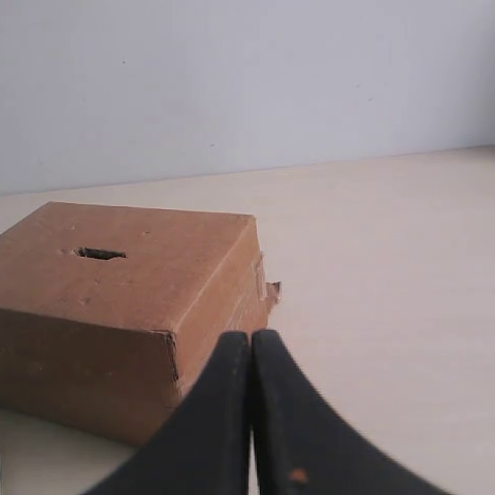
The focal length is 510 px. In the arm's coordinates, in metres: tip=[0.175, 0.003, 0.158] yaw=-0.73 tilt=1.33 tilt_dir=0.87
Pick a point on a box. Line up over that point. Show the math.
Box: at (90, 310)
Going straight down, the gripper lands: below the image
Error right in the image ≈ -0.103 m
Error up in the image ≈ 0.144 m
Image right, in the arm's axes = (cos(yaw), sin(yaw)) = (cos(-0.73), sin(-0.73)) = (0.745, -0.667)
Image up, in the arm's axes = (-sin(yaw), cos(yaw)) = (0.667, 0.745)
Move = error right × image right + error up × image up = -0.103 × (0.745, -0.667) + 0.144 × (0.667, 0.745) = (0.019, 0.176) m
Goal = tip + move = (0.175, 0.003) + (0.019, 0.176) = (0.194, 0.179) m
Length of the move = √(0.019² + 0.176²) = 0.177 m
Lined up before moving (within 0.02 m)? 0.177 ≥ 0.02, so no
